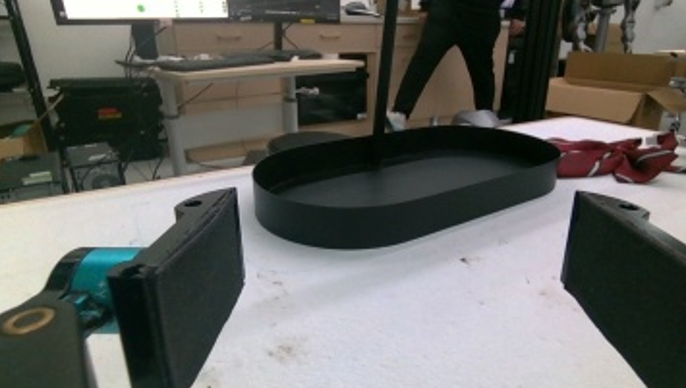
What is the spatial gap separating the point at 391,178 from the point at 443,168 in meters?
0.063

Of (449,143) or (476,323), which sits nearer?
(476,323)

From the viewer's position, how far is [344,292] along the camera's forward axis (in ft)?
0.773

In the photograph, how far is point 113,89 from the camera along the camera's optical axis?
238.4 cm

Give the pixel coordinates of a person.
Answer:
[455,27]

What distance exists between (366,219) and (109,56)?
3000 mm

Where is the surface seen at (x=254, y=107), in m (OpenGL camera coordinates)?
(-0.424, 0.417, -2.032)

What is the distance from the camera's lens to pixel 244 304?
0.228m

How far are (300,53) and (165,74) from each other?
0.699 meters

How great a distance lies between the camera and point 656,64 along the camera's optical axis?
5.101 ft

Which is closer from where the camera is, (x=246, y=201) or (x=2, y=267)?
(x=2, y=267)

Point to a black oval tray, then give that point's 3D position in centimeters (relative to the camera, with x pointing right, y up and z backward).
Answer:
[406,178], at (6.2, 1.5, -40.8)

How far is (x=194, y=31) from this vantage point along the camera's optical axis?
92.90 inches

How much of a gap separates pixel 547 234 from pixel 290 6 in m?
1.851

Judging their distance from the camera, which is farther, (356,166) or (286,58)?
(286,58)

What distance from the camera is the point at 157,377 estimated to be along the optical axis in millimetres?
68

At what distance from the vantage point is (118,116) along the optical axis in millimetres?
2457

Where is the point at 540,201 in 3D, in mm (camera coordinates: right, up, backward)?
(169, -7, -352)

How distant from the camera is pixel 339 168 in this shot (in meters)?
0.417
